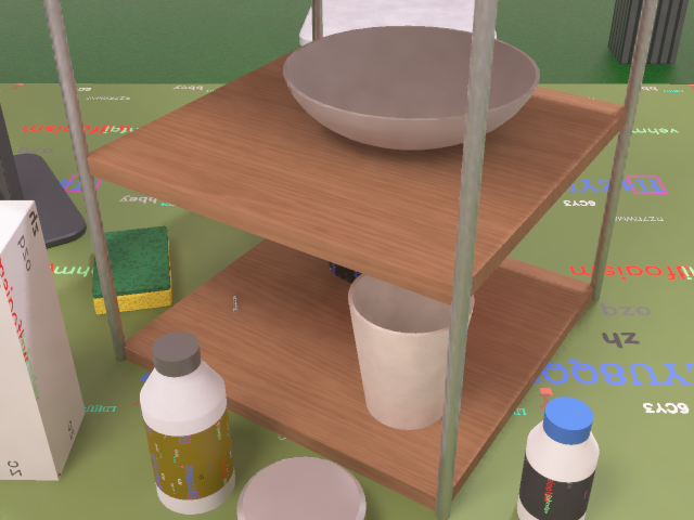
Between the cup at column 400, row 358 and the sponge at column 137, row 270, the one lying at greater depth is the sponge.
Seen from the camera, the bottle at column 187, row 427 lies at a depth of 22 inches.
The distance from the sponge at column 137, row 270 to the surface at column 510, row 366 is 14 inches.
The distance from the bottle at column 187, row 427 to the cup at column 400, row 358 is 6 inches.
